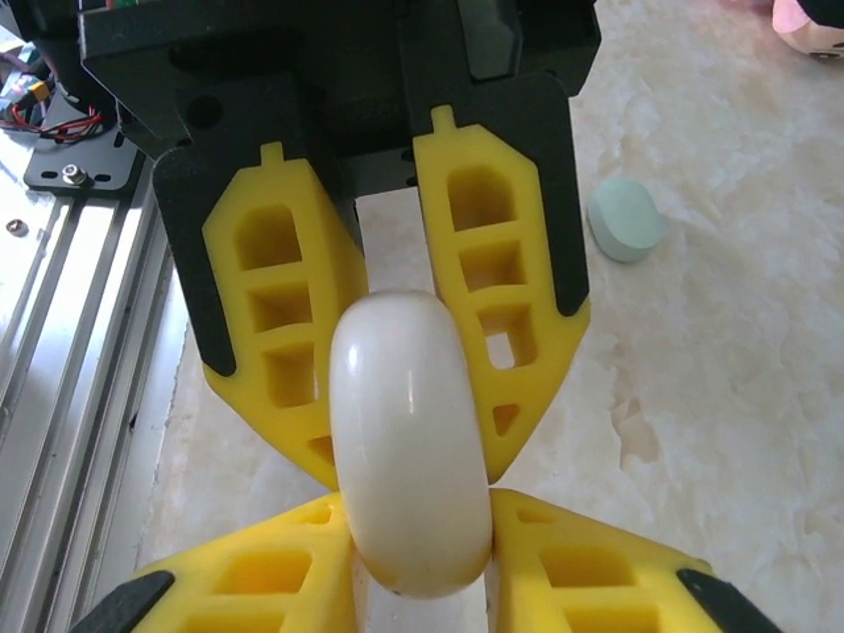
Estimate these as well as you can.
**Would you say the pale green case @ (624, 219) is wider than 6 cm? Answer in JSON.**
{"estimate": false}

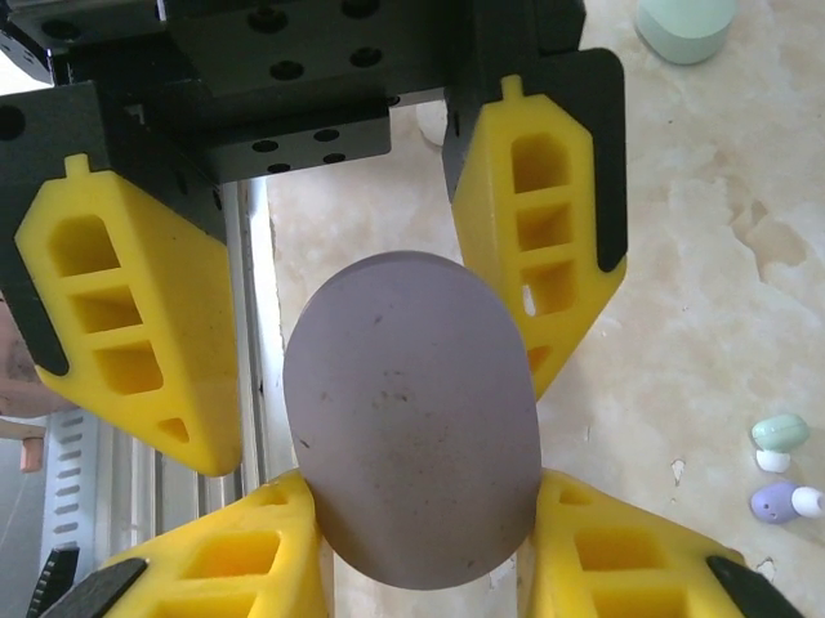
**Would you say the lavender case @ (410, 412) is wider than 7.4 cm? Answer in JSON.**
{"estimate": false}

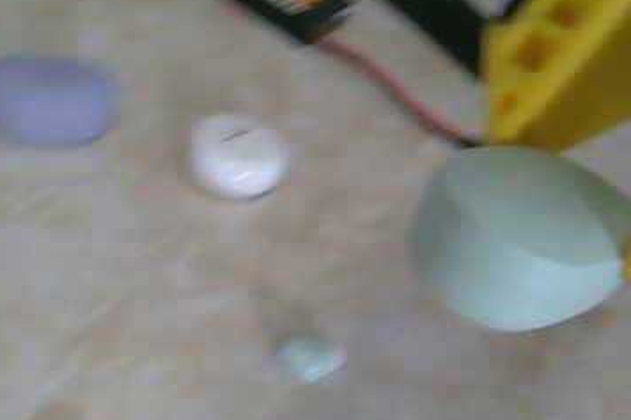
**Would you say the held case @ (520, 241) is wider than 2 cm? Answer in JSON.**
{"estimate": true}

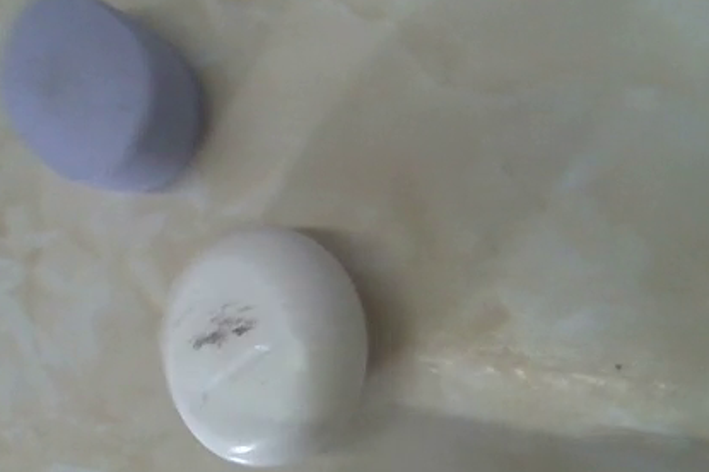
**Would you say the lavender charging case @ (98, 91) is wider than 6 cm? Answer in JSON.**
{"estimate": false}

